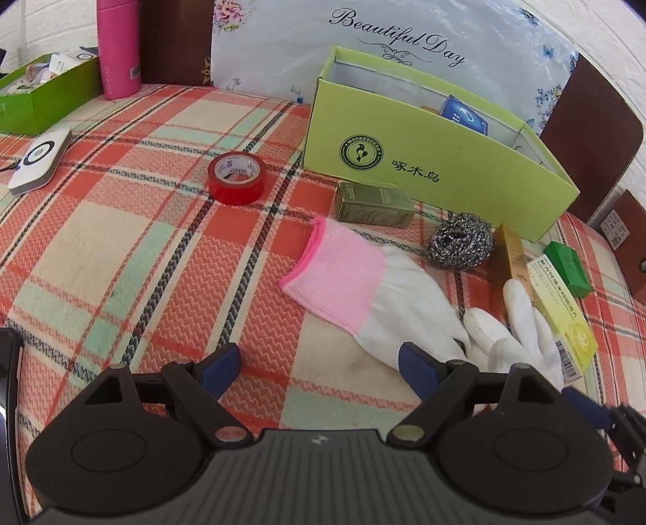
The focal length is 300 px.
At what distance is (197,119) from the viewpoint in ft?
0.93

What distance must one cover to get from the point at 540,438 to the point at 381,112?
221 millimetres

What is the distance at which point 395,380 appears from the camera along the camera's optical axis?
165 mm

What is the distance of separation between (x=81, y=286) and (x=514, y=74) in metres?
0.50

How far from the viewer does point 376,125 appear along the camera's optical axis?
0.21 metres

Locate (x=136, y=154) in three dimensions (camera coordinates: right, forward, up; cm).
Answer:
(-17.3, 23.2, 11.4)

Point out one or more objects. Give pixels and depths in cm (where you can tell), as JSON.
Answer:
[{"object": "steel scrubber", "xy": [460, 242], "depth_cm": 20.0}, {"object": "checked cloth", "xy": [121, 242], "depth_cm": 17.8}, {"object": "red tape", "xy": [237, 178], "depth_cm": 22.3}, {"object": "big green box", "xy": [424, 162], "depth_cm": 23.0}, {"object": "pink bottle", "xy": [117, 49]}, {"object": "white flat gadget", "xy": [38, 158]}]

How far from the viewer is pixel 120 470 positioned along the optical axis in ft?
0.14

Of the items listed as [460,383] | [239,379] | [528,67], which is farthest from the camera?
[528,67]

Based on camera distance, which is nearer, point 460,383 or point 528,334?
point 460,383

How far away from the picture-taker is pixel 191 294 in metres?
0.17

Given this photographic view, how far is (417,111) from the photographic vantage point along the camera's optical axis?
0.19m

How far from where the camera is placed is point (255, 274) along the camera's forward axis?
18.9 cm

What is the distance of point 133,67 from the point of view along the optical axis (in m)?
0.30

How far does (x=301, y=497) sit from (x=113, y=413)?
5.4 centimetres

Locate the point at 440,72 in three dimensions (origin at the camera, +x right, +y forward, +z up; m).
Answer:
(0.154, 0.293, 0.255)

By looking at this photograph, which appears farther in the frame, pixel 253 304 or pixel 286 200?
pixel 286 200

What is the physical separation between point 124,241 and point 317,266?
137mm
